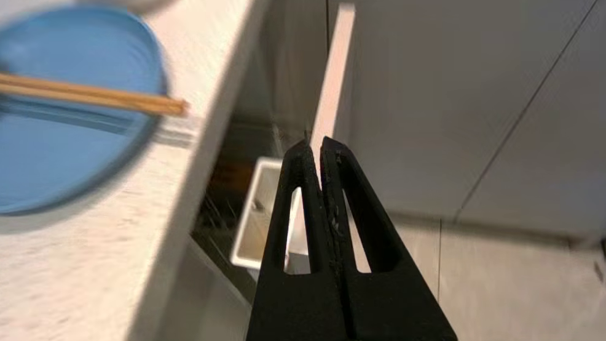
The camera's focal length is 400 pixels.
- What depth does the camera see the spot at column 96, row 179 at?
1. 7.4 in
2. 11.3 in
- 2.
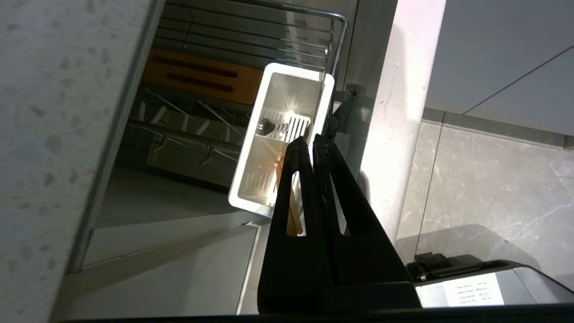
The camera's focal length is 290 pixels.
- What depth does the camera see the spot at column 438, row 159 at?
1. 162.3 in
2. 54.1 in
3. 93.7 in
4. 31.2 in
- 4.
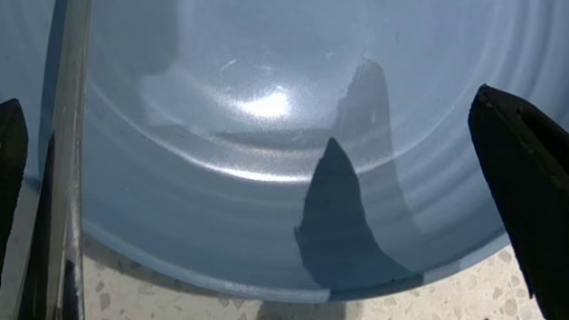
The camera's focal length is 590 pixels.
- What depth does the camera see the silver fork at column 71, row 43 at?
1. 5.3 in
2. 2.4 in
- 1.
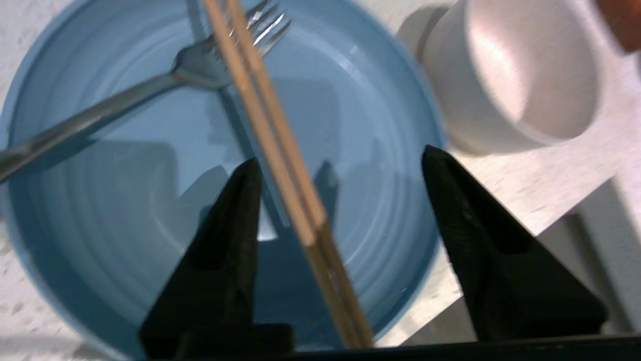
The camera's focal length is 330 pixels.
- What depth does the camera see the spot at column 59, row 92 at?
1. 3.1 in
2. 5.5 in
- 2.
